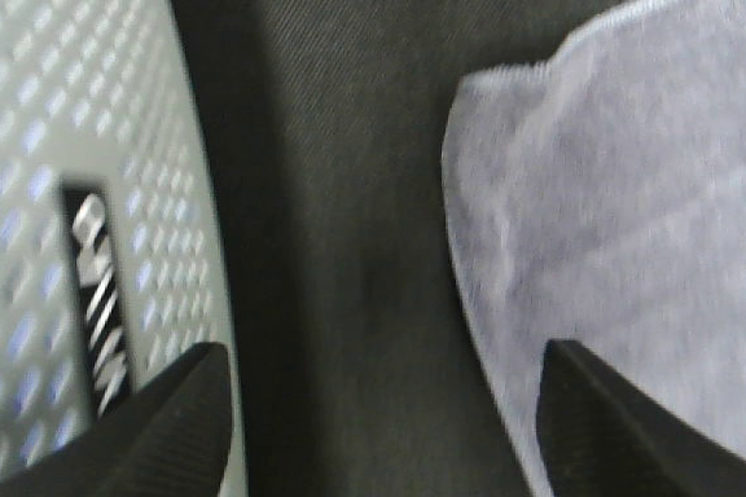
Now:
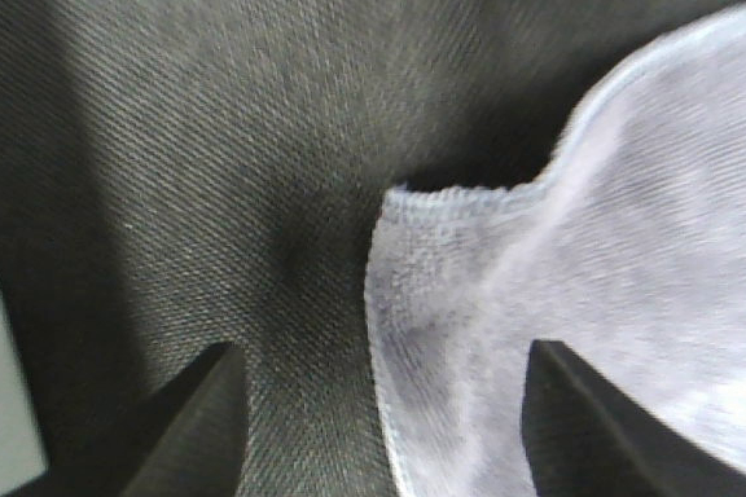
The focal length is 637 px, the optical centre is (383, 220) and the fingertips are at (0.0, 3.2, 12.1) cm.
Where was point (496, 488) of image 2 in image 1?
[523, 299]
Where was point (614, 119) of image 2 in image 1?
[591, 51]
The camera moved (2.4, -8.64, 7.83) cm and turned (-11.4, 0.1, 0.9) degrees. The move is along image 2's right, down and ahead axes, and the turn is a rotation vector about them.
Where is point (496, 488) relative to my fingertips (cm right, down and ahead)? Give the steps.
Same point in image 1: (523, 299)
Lens distortion: small
Without the rotation = (523, 299) rotated by (11.4, -0.1, -0.9) degrees = (521, 170)
Shift in y = 170 - 488 = -318 px
Pixels from centre = 170 - 220 = -50 px
Depth = (focal length * move down - pixels from centre * move ahead) / shift = (637 * (-8.64) - (-50) * 7.83) / (-318) = (-5503.68 - (-391.5)) / (-318) = -5112.18 / (-318) = 16.1 cm
Right of the camera = (x - centre x) * depth / focal length = (496 - 383) * 16.1 / 637 = 2.9 cm
Down from the camera = (y - centre y) * depth / focal length = (488 - 220) * 16.1 / 637 = 6.8 cm
Offset = (right, down, depth) - fingertips = (2.9, 6.8, 16.1) - (0.0, 3.2, 12.1) = (2.9, 3.6, 4.0) cm
If I closed now, would that point be between the fingertips? no
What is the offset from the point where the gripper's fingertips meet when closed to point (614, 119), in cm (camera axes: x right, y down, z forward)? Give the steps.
Same point in image 1: (591, 51)
Lens distortion: small
Without the rotation = (591, 51) rotated by (11.4, -0.1, -0.9) degrees = (602, -98)
Shift in y = -98 - 119 = -217 px
Pixels from centre = -98 - 220 = -318 px
Depth = (focal length * move down - pixels from centre * move ahead) / shift = (637 * (-8.64) - (-318) * 7.83) / (-217) = (-5503.68 - (-2489.94)) / (-217) = -3013.74 / (-217) = 13.9 cm
Right of the camera = (x - centre x) * depth / focal length = (614 - 383) * 13.9 / 637 = 5.0 cm
Down from the camera = (y - centre y) * depth / focal length = (119 - 220) * 13.9 / 637 = -2.2 cm
Offset = (right, down, depth) - fingertips = (5.0, -2.2, 13.9) - (0.0, 3.2, 12.1) = (5.0, -5.4, 1.8) cm
If I closed now, would that point be between the fingertips? no
